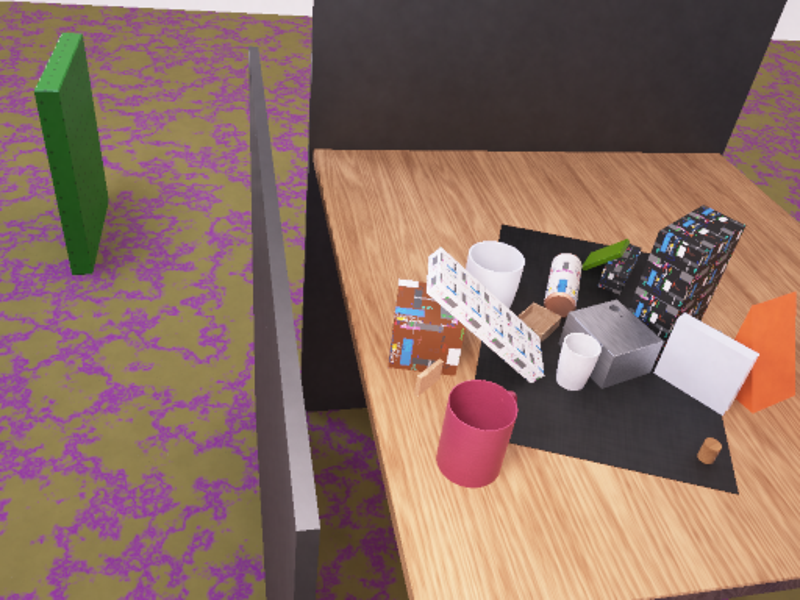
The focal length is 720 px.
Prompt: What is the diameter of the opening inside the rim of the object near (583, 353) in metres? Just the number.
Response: 0.05

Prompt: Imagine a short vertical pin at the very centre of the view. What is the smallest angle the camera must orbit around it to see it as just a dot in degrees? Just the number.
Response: 52

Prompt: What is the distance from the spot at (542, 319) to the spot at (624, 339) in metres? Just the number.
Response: 0.16

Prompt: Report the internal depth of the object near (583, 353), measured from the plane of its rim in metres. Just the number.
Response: 0.07

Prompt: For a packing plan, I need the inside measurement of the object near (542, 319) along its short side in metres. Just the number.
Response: 0.05

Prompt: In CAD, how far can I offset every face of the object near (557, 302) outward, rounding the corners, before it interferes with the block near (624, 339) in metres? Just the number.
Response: 0.04

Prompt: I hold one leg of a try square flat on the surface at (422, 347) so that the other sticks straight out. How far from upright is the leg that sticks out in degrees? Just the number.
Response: 90

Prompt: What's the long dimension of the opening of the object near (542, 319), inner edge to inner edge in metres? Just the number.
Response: 0.06

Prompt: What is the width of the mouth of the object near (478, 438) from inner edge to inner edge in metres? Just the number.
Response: 0.08

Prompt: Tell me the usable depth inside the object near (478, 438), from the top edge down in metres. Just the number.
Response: 0.11

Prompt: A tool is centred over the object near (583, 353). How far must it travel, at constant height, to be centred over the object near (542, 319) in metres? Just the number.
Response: 0.13

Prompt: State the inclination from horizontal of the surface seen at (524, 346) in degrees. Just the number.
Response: 39

